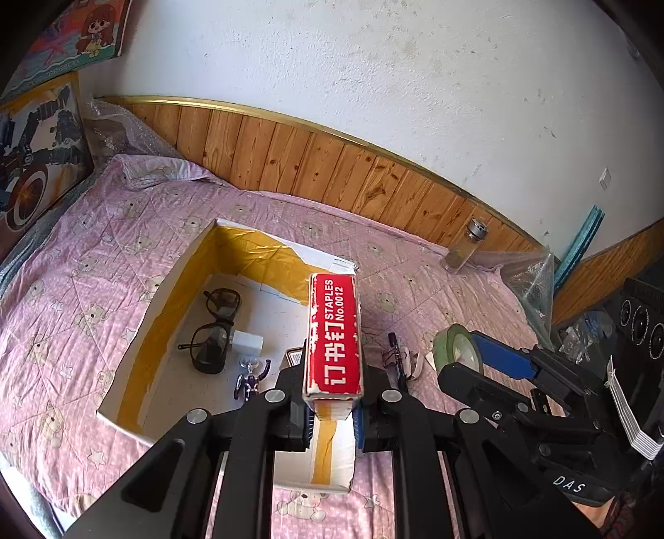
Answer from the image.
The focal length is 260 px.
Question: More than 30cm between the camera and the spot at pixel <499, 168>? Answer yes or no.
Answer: yes

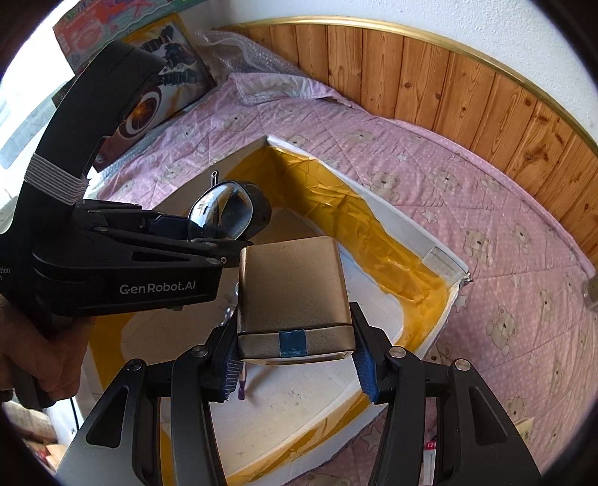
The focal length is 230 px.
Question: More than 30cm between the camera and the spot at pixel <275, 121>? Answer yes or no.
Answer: yes

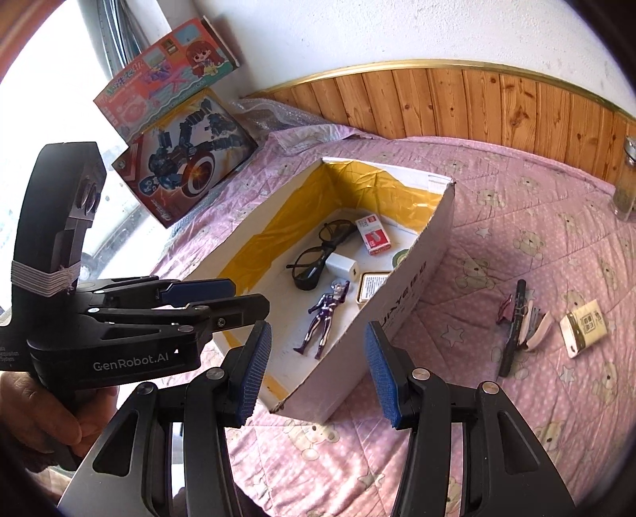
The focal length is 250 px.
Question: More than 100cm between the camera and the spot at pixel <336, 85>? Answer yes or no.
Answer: no

